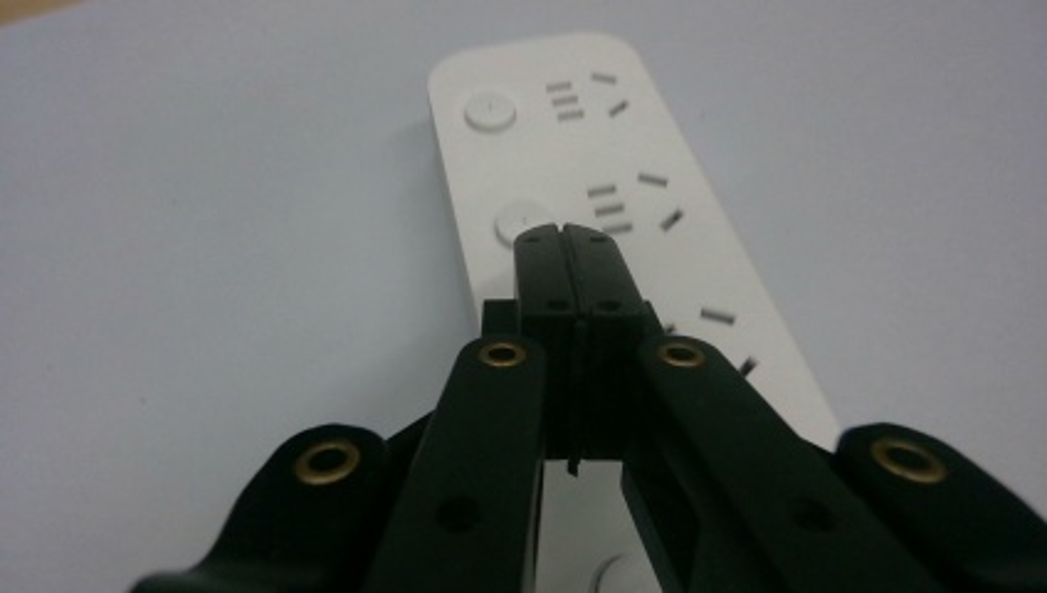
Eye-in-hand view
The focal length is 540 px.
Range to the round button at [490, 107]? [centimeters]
I'd say 15.6 cm.

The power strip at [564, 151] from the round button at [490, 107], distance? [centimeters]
roughly 2.6 cm

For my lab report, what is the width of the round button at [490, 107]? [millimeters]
That'd be about 14 mm.

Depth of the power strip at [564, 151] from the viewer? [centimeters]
Roughly 15.1 cm.

